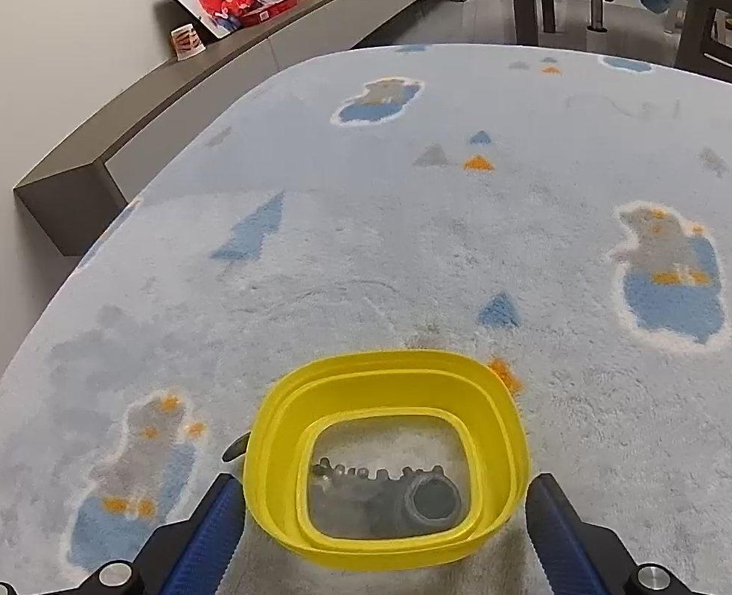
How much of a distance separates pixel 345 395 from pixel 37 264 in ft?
3.098

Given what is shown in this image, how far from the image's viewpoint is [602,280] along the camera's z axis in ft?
0.549

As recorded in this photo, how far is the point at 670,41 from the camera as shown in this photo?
180.9cm

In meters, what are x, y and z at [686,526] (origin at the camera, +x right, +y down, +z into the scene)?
(0.096, 0.064, 0.098)

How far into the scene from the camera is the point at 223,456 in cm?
15.0

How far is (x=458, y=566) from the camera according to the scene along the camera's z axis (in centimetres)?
11.0

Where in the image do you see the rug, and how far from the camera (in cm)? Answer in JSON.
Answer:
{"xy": [644, 426], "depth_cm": 12.4}

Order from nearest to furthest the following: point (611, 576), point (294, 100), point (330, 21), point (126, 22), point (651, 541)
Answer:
1. point (611, 576)
2. point (651, 541)
3. point (294, 100)
4. point (126, 22)
5. point (330, 21)

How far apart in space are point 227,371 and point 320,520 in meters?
0.078

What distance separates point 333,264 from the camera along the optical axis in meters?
0.204

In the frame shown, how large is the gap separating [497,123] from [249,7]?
1161mm

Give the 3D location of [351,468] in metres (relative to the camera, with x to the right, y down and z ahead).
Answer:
(-0.005, 0.052, 0.133)

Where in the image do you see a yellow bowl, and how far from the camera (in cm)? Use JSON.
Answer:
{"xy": [387, 459], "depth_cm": 13.4}

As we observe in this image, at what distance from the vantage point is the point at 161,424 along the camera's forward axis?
166 millimetres

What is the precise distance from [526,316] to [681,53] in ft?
4.709

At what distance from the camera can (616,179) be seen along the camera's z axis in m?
0.211

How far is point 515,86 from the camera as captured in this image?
30.6cm

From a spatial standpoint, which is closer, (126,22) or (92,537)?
(92,537)

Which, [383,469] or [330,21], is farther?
[330,21]
